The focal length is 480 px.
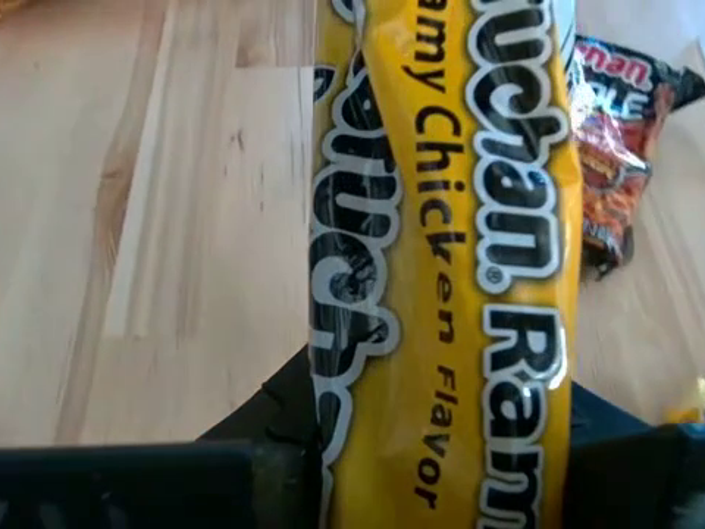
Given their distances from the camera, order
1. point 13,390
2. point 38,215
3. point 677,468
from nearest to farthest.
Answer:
point 677,468
point 13,390
point 38,215

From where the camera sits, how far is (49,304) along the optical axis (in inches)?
8.07

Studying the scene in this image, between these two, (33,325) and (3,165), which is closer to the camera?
(33,325)

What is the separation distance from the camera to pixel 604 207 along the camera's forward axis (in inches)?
7.53

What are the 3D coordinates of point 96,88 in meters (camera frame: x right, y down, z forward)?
(-0.138, -0.095, 0.257)

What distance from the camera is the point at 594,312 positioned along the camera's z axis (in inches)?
8.05

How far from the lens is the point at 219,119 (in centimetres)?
24.9

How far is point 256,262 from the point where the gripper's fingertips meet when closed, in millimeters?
120

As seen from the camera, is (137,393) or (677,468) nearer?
(677,468)

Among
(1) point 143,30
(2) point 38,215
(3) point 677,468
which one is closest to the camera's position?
(3) point 677,468

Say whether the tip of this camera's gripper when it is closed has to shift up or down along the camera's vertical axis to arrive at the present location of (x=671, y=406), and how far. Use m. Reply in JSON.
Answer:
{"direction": "down", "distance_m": 0.038}

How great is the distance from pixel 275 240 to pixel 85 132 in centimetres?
11.9

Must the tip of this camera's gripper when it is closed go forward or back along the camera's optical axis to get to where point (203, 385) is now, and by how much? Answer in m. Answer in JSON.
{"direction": "forward", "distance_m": 0.082}

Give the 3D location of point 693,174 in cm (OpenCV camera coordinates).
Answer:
(17.1, -4.5, 23.5)

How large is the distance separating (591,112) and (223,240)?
173 millimetres

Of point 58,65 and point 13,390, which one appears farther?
point 58,65

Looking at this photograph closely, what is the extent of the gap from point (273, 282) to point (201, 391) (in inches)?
2.11

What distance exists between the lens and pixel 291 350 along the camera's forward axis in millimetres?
197

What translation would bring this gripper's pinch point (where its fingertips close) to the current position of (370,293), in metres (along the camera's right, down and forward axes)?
(-0.009, -0.016, -0.050)

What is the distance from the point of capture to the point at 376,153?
6.0 cm

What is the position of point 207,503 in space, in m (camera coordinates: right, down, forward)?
(-0.011, 0.018, 0.036)

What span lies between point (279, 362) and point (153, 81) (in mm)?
173

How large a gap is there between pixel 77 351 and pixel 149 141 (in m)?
0.109

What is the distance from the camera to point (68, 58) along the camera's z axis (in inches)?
10.49

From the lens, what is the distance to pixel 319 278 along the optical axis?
6.3 centimetres

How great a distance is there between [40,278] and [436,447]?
0.215 metres

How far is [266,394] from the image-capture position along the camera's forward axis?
7.2 cm
